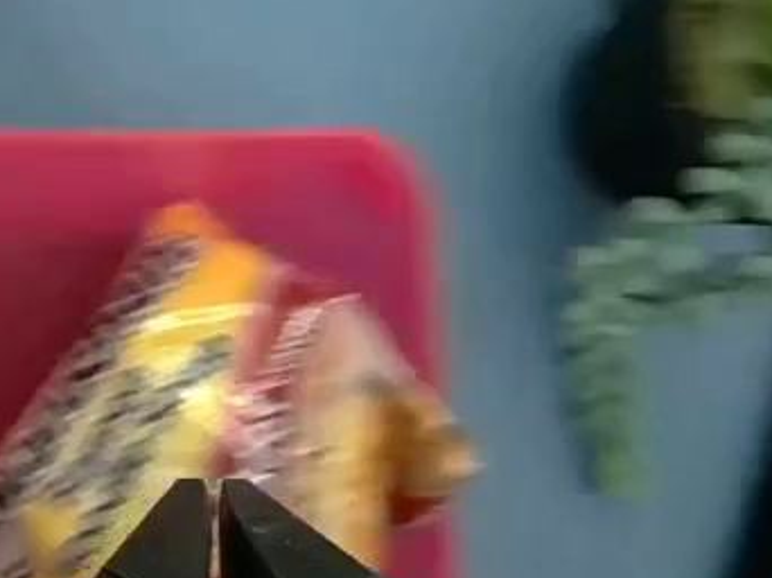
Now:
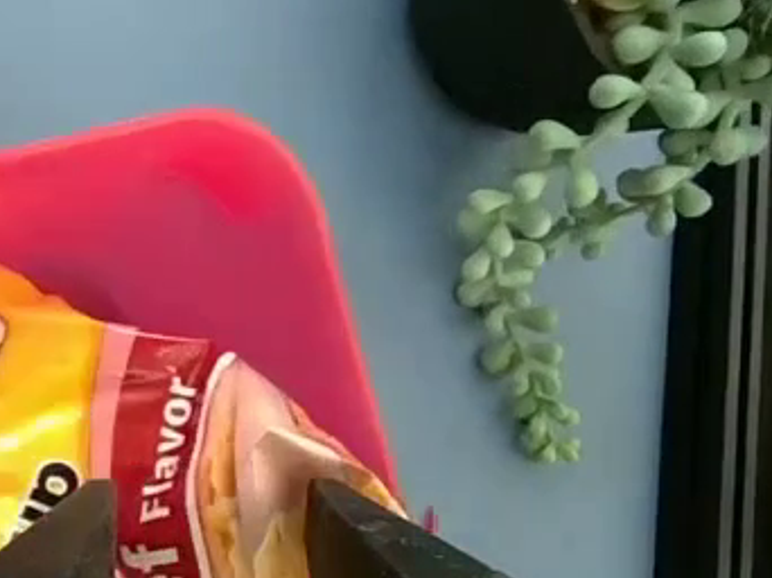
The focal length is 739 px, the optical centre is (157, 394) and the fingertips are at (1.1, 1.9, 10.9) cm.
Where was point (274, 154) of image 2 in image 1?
[401, 163]
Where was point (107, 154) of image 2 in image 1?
[293, 141]
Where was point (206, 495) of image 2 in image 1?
[307, 369]
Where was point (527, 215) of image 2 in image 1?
[627, 275]
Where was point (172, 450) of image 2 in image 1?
[296, 344]
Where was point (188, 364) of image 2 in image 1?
[318, 294]
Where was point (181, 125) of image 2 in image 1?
[348, 139]
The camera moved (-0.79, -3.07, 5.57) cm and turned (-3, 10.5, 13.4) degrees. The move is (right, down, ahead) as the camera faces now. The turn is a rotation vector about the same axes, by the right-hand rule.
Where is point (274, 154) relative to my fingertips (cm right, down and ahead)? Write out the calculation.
Match in image 1: (401, 163)
Lens distortion: small
Corrected for the turn = (401, 163) rotated by (3, -10.5, -13.4) degrees = (200, 95)
Disparity in x = 200 - 274 = -74 px
Pixels from centre = 200 - 157 = 43 px
Depth = (focal length × move right - pixels from centre × move ahead) / disparity = (739 × (-0.79) - 43 × 5.57) / (-74) = (-583.81 - 239.51) / (-74) = -823.32 / (-74) = 11.1 cm
Right of the camera = (x - centre x) × depth / focal length = (274 - 157) × 11.1 / 739 = 1.8 cm
Down from the camera = (y - centre y) × depth / focal length = (154 - 394) × 11.1 / 739 = -3.6 cm
From the fingertips = (right, down, depth) - fingertips = (1.8, -3.6, 11.1) - (1.1, 1.9, 10.9) = (0.7, -5.5, 0.2) cm
Would closing now pinch that exact spot? no
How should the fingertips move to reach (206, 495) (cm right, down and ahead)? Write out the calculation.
Match in image 1: (307, 369)
Lens distortion: small
Corrected for the turn = (307, 369) rotated by (3, -10.5, -13.4) degrees = (157, 313)
Disparity in y = 313 - 495 = -182 px
Pixels from centre = 313 - 394 = -81 px
Depth = (focal length × move down - pixels from centre × move ahead) / disparity = (739 × (-3.07) - (-81) × 5.57) / (-182) = (-2268.73 - (-451.17)) / (-182) = -1817.56 / (-182) = 10.0 cm
Right of the camera = (x - centre x) × depth / focal length = (206 - 157) × 10.0 / 739 = 0.7 cm
Down from the camera = (y - centre y) × depth / focal length = (495 - 394) × 10.0 / 739 = 1.4 cm
From the fingertips = (right, down, depth) - fingertips = (0.7, 1.4, 10.0) - (1.1, 1.9, 10.9) = (-0.4, -0.5, -0.9) cm
Would closing now pinch that exact spot? yes
